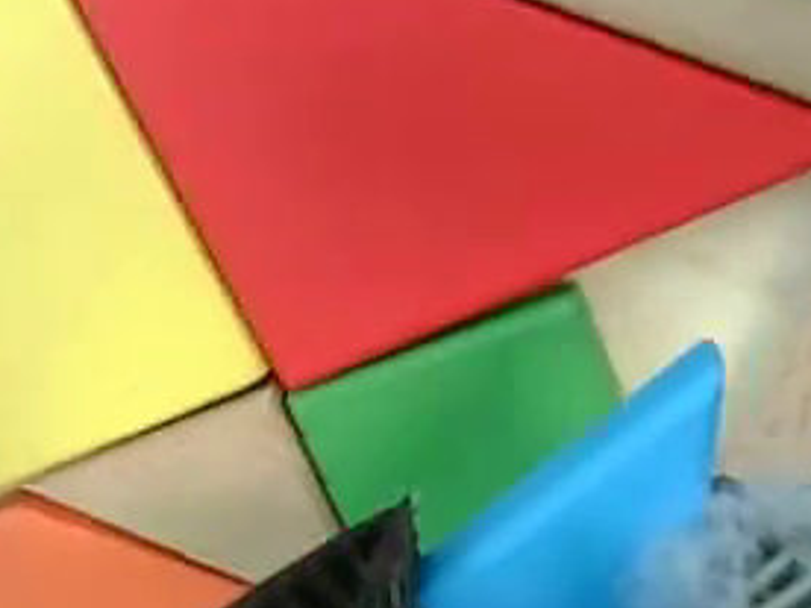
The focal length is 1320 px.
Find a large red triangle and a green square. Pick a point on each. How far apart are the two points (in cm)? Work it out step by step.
Large red triangle: at (412, 124), depth ~ 14.0 cm
Green square: at (468, 415), depth ~ 15.2 cm
Gap in the image plane ~ 3.2 cm
Depth gap = 15.2 - 14.0 = 1.2 cm
Distance = sqrt(gap in the image plane**2 + depth gap**2) = sqrt(3.2**2 + 1.2**2) = 3.4 cm
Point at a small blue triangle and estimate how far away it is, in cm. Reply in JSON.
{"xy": [589, 568], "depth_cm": 12.4}
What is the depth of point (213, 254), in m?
0.147
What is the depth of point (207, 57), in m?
0.140
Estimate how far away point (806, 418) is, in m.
0.147
